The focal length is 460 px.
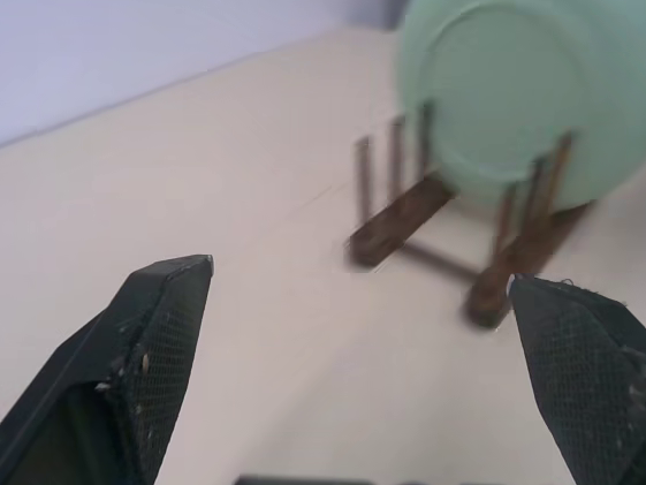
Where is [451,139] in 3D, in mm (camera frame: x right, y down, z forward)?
(88, -70, 308)

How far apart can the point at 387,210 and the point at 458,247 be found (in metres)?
0.057

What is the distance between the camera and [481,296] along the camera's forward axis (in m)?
0.264

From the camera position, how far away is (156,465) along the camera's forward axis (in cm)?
6.9

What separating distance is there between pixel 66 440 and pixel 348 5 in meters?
0.901

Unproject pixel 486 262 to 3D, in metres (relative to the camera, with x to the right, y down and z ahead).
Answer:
(0.111, 0.013, 0.306)

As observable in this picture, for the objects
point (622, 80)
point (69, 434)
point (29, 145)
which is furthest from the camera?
point (29, 145)

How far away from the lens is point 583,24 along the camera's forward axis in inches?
9.00

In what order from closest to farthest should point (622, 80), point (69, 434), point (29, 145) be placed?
1. point (69, 434)
2. point (622, 80)
3. point (29, 145)

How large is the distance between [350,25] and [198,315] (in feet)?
2.823

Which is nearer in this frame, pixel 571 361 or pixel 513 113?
pixel 571 361

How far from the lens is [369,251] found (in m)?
0.309

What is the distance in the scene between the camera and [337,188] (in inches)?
15.57

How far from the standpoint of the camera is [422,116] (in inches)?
12.13

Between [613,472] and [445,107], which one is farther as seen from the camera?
[445,107]

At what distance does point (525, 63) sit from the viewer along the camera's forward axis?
25.3cm

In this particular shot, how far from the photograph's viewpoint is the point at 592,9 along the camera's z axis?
225 millimetres

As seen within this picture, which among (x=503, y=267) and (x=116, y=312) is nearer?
(x=116, y=312)

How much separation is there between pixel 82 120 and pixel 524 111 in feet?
1.722

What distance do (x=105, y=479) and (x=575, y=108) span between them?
0.275 meters

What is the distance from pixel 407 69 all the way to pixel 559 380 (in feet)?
0.878

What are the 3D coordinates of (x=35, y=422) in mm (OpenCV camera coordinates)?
(-36, 22, 55)

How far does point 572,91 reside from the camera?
0.246 metres
